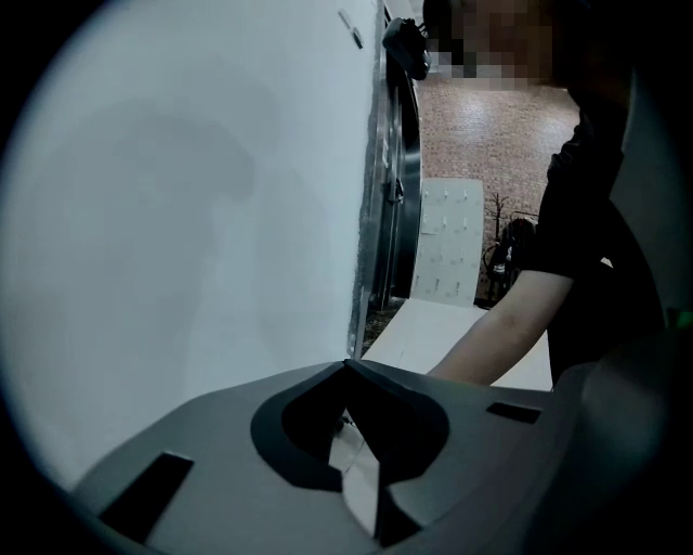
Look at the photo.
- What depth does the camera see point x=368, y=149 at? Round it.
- Its depth is about 46 cm.
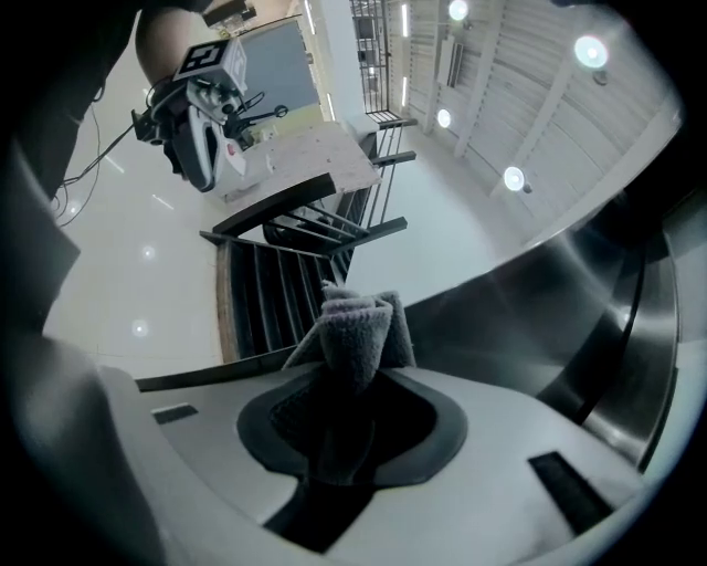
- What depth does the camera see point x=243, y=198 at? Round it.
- Its depth is about 166 cm.
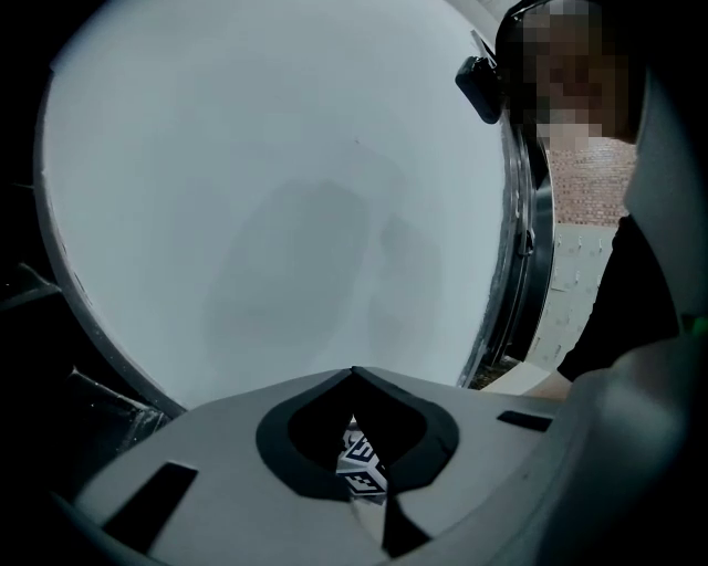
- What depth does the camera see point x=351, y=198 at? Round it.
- Its depth is about 26 cm.
